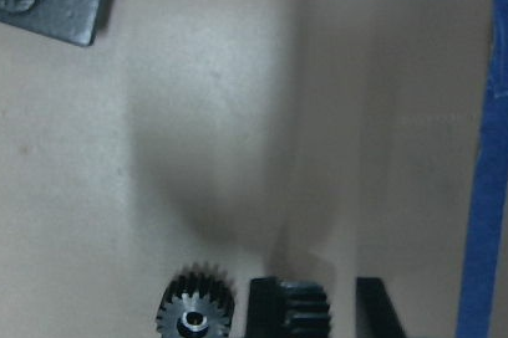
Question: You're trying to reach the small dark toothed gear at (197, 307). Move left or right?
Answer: left

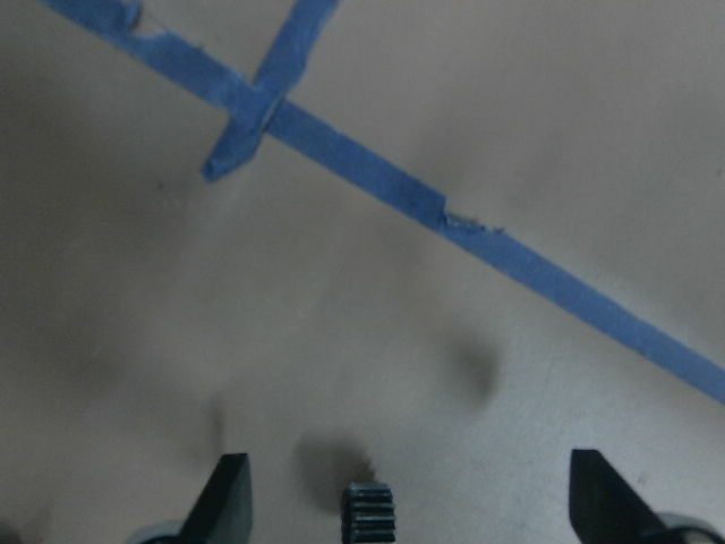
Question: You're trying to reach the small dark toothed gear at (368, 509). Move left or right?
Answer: left

